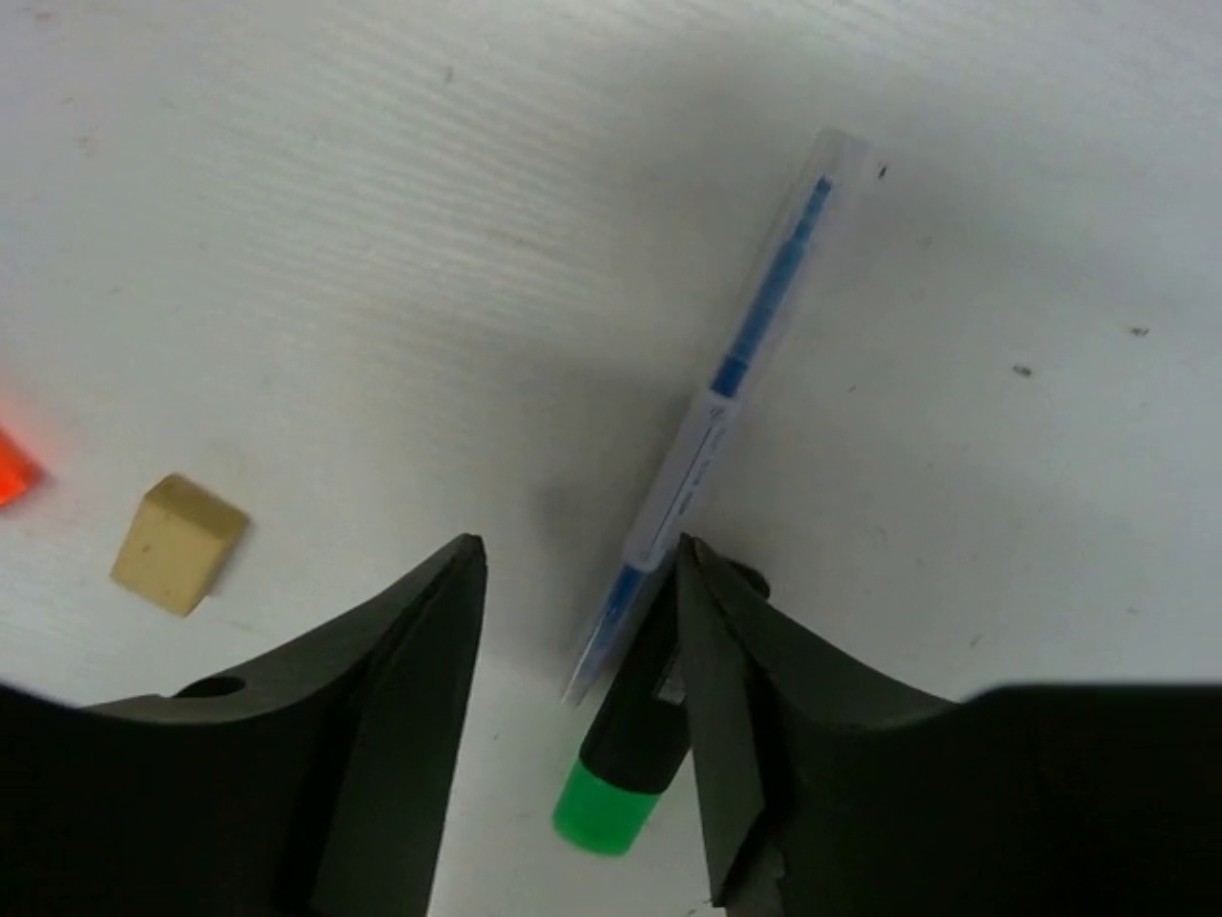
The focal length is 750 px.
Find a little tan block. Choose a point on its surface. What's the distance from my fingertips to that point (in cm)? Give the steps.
Where the fingertips would meet: pixel (579, 553), depth: about 14.9 cm
Little tan block: pixel (184, 533), depth: about 18.2 cm
Forward = object depth - fingertip depth = 18.2 - 14.9 = 3.3 cm
Right of the fingertips: about -9.8 cm
Down from the fingertips: about -0.1 cm
Total distance = sqrt(forward^2 + right^2 + down^2) = sqrt(3.3^2 + (-9.8)^2 + (-0.1)^2) = 10.3 cm
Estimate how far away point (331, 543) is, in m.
0.193
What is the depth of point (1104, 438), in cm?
15.8
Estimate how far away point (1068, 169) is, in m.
0.133
